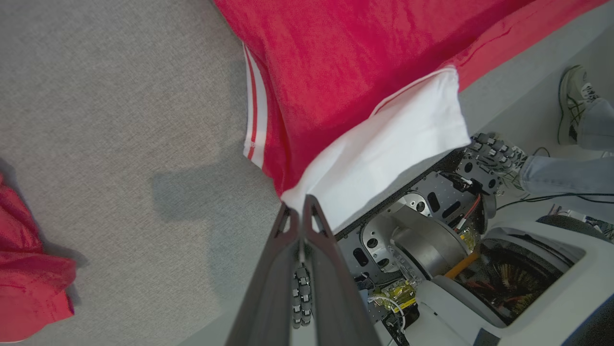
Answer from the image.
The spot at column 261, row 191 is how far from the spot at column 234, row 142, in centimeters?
5.3
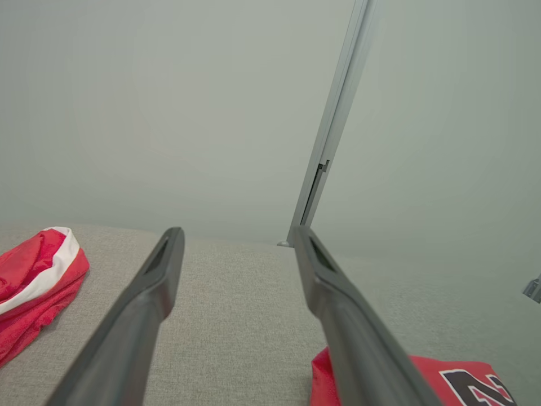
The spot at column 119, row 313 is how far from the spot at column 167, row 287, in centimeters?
1.5
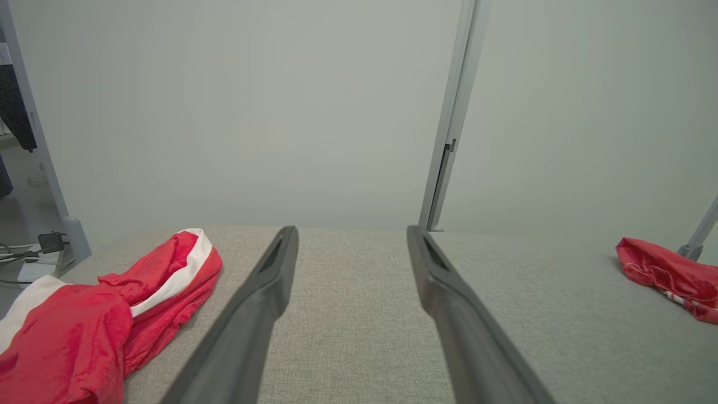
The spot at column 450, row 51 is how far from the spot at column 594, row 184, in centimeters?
60.7
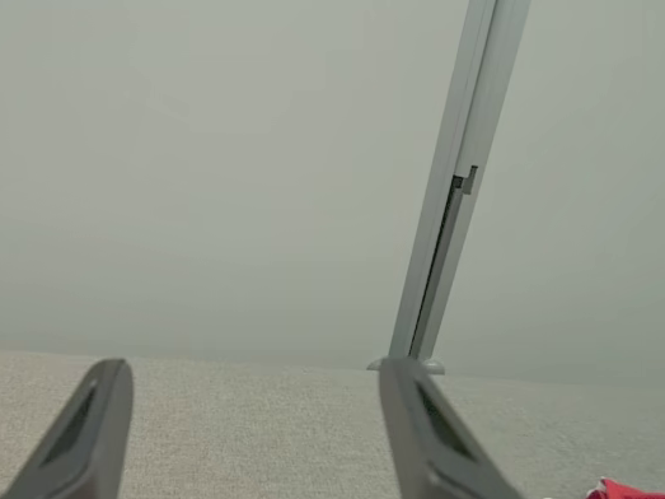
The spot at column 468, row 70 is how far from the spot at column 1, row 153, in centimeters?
52.5
